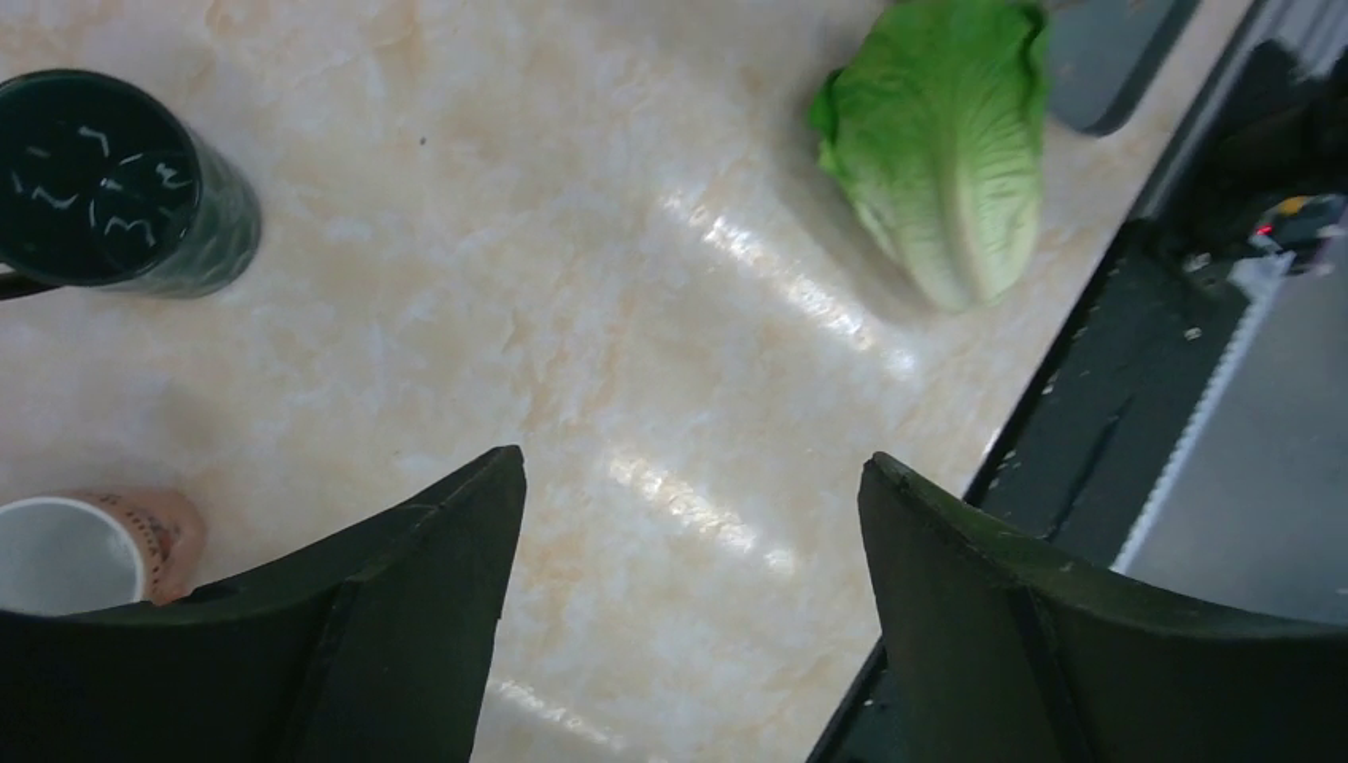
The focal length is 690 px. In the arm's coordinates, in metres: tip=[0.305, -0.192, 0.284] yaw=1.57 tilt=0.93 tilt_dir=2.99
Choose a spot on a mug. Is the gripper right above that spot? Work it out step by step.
Mug: at (127, 205)
Where the gripper would land: (599, 433)
Gap right in the image ≈ -0.245 m
Gap up in the image ≈ 0.118 m
Image right, in the arm's axes = (cos(yaw), sin(yaw)) = (cos(1.57), sin(1.57)) = (0.001, 1.000)
Image up, in the arm's axes = (-sin(yaw), cos(yaw)) = (-1.000, 0.001)
Move = gap right * image right + gap up * image up = -0.245 * (0.001, 1.000) + 0.118 * (-1.000, 0.001) = (-0.118, -0.245) m
Goal = tip + move = (0.305, -0.192) + (-0.118, -0.245) = (0.187, -0.437) m
Length of the move = sqrt((-0.118)^2 + (-0.245)^2) = 0.272 m
Lined up (within 0.02 m)? 0.272 >= 0.02, so no
